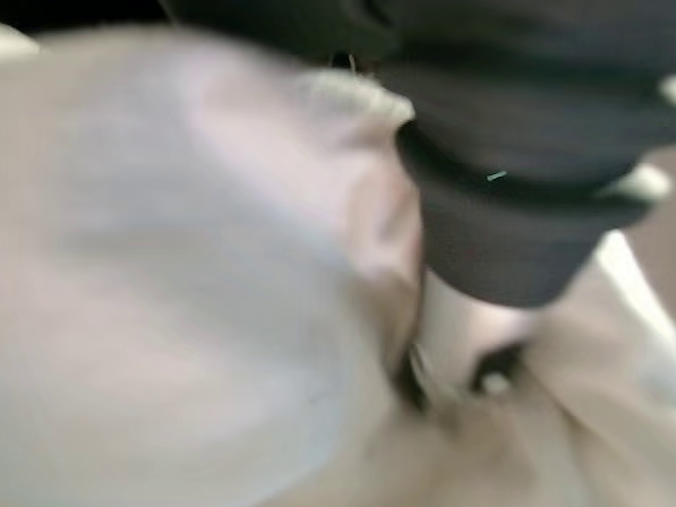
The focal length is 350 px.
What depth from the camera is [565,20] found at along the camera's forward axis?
0.250ft

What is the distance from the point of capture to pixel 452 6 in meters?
0.085

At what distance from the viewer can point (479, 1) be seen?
0.265ft

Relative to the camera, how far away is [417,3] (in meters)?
0.091

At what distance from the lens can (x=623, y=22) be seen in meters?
0.074

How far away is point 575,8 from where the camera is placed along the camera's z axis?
74 mm

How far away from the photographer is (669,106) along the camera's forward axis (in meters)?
0.082

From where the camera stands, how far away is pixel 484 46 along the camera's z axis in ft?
0.284

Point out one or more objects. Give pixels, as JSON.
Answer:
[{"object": "pale cloth", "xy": [187, 275]}]

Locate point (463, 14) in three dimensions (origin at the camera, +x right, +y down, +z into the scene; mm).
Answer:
(30, -56, 86)
